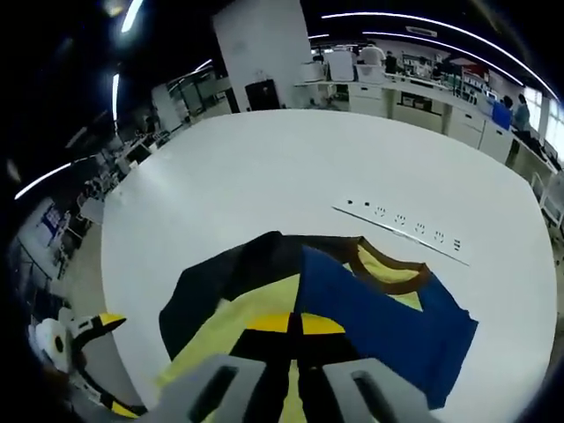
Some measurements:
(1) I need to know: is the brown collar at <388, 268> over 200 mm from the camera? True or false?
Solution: True
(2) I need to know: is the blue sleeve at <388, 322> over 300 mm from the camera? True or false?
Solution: False
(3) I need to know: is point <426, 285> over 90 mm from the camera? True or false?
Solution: True
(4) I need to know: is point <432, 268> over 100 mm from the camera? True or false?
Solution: True
